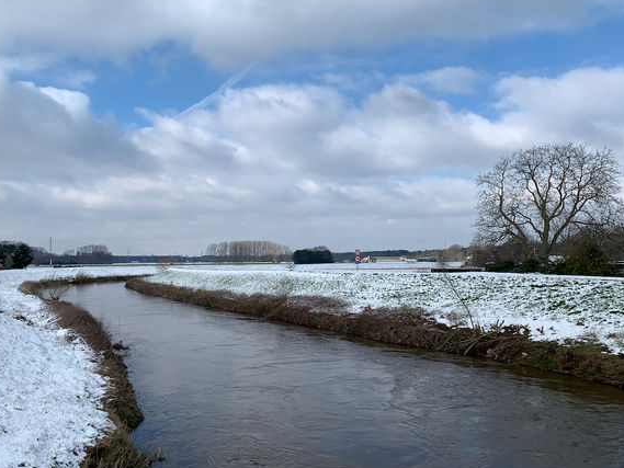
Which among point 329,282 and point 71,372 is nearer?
point 71,372

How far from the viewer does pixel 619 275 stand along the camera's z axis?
25.4m

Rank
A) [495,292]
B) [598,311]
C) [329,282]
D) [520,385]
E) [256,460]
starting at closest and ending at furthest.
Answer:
[256,460]
[520,385]
[598,311]
[495,292]
[329,282]

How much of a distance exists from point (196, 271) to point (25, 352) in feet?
137

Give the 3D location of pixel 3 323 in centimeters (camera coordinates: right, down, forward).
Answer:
(-937, 275, 1423)

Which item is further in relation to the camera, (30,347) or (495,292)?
(495,292)

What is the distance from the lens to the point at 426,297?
23.5 meters

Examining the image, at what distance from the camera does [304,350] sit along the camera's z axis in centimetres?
1867

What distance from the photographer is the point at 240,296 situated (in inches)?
1343

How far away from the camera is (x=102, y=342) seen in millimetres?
16387

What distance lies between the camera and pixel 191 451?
861 cm

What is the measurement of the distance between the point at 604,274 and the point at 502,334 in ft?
37.4

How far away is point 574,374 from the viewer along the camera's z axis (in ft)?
46.4

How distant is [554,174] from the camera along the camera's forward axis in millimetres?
39548

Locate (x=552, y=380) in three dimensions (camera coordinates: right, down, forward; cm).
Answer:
(689, 424, 1379)

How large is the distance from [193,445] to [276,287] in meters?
24.2

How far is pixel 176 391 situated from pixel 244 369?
2986 mm

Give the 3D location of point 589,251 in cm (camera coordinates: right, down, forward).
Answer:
(1559, 102, 2722)

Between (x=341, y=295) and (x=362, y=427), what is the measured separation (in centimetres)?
1760

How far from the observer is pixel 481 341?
57.8 feet

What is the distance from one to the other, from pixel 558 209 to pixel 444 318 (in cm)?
2437

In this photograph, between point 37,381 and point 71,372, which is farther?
point 71,372

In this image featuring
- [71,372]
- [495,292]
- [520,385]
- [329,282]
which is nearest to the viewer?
[71,372]
